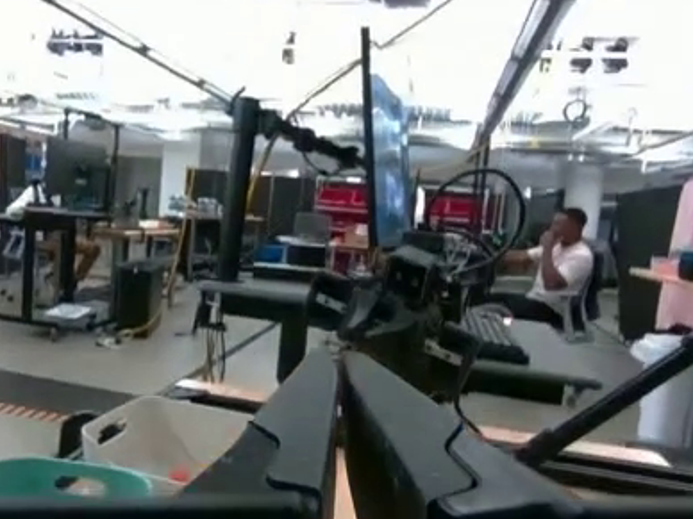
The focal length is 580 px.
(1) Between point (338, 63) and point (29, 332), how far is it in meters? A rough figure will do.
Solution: My estimate is 3.4 meters.
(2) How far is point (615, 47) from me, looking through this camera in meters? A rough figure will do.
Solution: Roughly 4.9 meters.
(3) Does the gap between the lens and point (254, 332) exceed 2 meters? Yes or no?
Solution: Yes
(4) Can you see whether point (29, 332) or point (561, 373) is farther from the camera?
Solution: Point (29, 332) is the more distant one.
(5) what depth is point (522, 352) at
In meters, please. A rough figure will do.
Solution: Point (522, 352) sits about 1.1 meters away.
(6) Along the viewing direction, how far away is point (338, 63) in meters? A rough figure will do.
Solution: Approximately 5.2 meters.
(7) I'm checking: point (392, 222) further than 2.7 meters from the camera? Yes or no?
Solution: No
